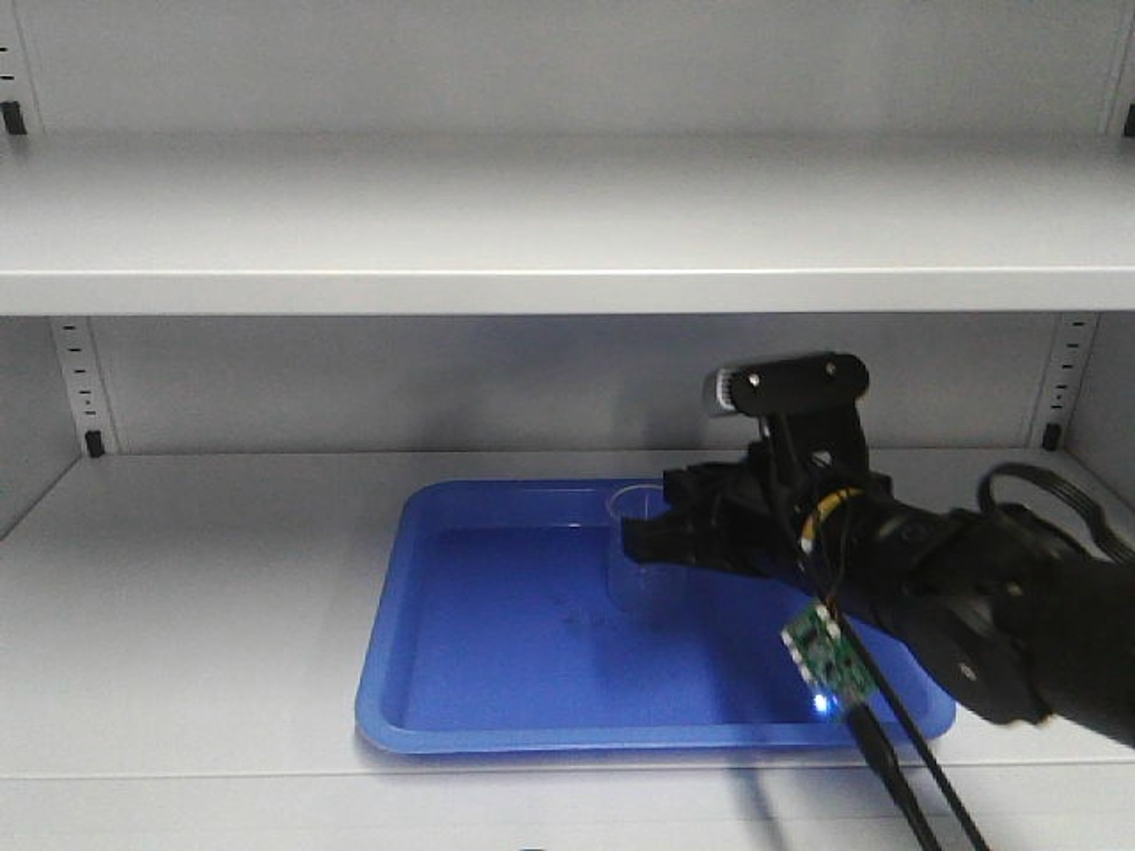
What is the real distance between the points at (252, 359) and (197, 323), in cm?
5.5
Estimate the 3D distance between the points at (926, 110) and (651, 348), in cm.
28.9
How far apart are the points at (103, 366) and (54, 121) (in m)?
0.202
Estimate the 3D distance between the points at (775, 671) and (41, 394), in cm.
61.1
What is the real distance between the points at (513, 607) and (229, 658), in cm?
18.4
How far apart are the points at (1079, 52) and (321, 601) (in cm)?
69.5
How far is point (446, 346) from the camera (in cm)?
76.4
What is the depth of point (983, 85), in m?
0.683
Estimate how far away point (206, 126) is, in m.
0.683
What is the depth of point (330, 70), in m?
0.670
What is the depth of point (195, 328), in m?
0.758
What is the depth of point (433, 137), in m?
0.686
